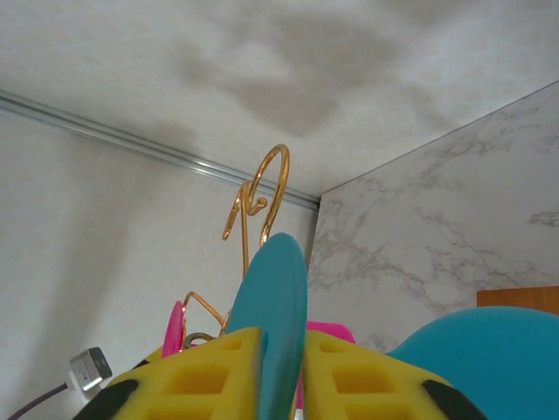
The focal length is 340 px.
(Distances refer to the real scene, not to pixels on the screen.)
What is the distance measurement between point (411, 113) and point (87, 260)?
28.19 inches

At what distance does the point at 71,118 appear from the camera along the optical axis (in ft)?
2.524

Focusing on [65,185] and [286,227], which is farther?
[286,227]

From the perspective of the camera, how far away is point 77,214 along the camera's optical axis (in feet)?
2.510

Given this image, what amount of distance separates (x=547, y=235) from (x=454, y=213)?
134mm

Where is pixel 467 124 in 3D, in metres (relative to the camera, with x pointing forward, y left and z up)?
(0.515, -0.284, 0.133)

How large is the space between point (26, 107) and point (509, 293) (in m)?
0.938

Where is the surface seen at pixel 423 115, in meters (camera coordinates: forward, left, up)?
(0.517, -0.217, 0.146)

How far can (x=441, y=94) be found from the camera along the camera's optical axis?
464 mm

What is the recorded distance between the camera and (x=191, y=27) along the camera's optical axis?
42.7cm

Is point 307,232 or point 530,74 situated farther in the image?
point 307,232

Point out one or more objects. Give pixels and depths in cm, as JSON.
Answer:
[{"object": "teal foot disc", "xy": [275, 289], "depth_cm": 11.3}]

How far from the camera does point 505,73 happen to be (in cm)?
40.7

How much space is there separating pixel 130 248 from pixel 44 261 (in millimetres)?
170

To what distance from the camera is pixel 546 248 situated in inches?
14.26

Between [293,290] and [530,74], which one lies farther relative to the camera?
[530,74]

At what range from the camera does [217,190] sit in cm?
90.7

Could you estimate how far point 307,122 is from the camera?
0.597 metres
